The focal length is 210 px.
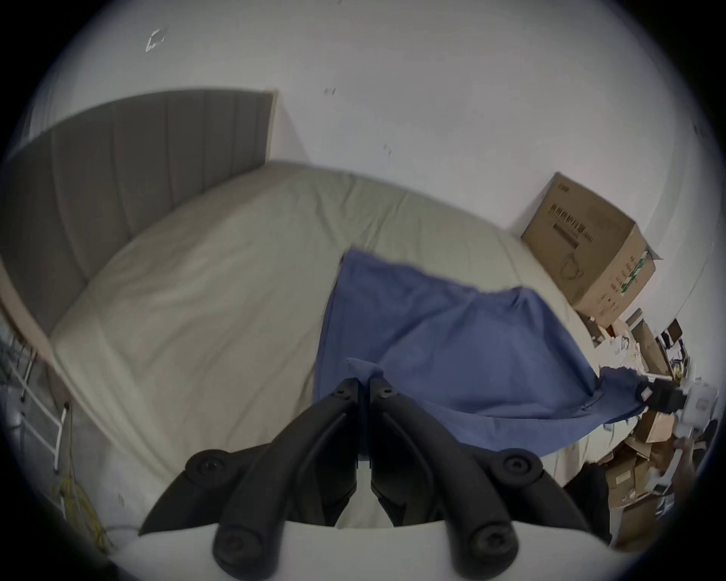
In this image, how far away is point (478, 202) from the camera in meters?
0.98

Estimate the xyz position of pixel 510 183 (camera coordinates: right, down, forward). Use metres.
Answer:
(0.783, -0.574, 0.876)

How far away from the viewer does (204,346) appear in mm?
222

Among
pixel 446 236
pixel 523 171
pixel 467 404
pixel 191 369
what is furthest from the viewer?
pixel 523 171

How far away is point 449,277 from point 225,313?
0.45m

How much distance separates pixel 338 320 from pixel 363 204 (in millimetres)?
480

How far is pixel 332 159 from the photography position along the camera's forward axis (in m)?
0.92

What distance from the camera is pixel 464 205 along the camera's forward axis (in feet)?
3.31

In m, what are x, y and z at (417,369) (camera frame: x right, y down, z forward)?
(0.076, 0.109, 0.281)

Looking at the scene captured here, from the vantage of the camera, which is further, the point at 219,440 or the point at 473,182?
the point at 473,182

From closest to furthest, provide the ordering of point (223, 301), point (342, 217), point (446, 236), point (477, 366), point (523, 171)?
1. point (223, 301)
2. point (477, 366)
3. point (342, 217)
4. point (446, 236)
5. point (523, 171)

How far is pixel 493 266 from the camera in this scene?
59.4 cm

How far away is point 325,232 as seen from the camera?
474mm

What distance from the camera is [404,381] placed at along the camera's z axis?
26.2cm

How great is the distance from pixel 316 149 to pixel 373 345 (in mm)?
996

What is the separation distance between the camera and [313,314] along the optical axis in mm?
305

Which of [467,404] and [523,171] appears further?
[523,171]

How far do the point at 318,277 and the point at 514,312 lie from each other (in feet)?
1.45

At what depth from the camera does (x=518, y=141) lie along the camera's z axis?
2.336 feet

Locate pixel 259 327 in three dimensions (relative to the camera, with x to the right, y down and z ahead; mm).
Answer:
(-140, 49, 267)

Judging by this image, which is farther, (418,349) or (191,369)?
(418,349)

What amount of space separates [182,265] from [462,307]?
53.3 centimetres

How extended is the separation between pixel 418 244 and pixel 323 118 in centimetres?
79.2
